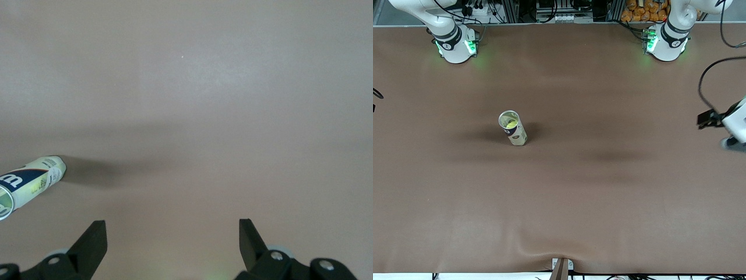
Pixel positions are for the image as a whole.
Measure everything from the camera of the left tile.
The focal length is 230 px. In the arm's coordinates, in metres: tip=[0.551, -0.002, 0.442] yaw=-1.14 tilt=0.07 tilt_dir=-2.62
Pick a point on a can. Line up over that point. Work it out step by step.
Can: at (26, 182)
Going straight down, the gripper lands at: (181, 132)
Gap right in the image: about -0.316 m
Gap up in the image: about -0.075 m
Image right, in the arm's axes = (cos(yaw), sin(yaw)) = (cos(-1.14), sin(-1.14)) = (0.418, -0.909)
Image up, in the arm's axes = (-sin(yaw), cos(yaw)) = (0.909, 0.418)
Move = gap right * image right + gap up * image up = -0.316 * (0.418, -0.909) + (-0.075) * (0.909, 0.418) = (-0.200, 0.256) m
Target = tip + move = (0.551, -0.002) + (-0.200, 0.256) = (0.351, 0.254) m
Length of the move = sqrt((-0.200)^2 + 0.256^2) = 0.325 m
Already lined up (within 0.02 m)? 0.325 >= 0.02, so no
